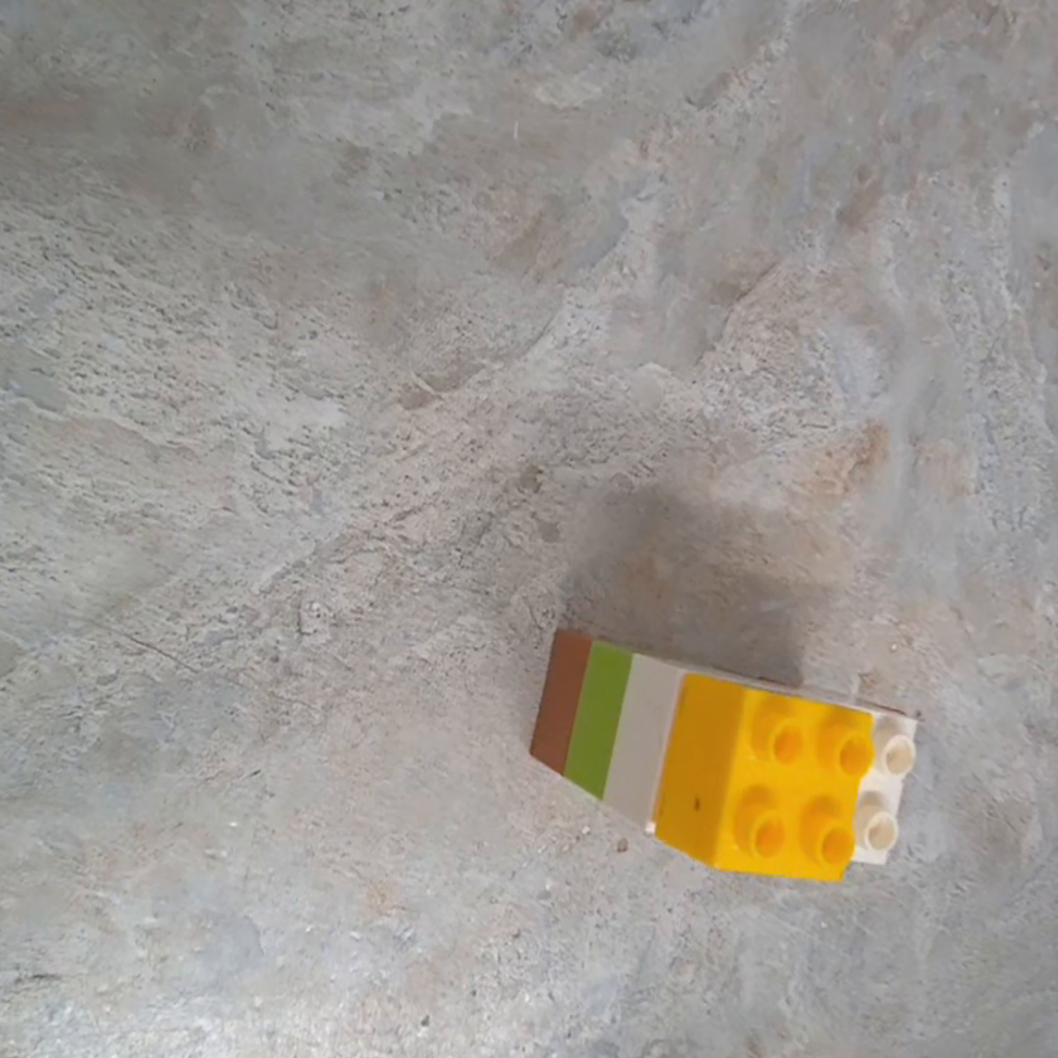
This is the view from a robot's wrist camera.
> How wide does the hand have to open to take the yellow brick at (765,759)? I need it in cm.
3.7 cm, roughly.
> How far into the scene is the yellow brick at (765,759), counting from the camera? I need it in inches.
It's about 7.0 in away.
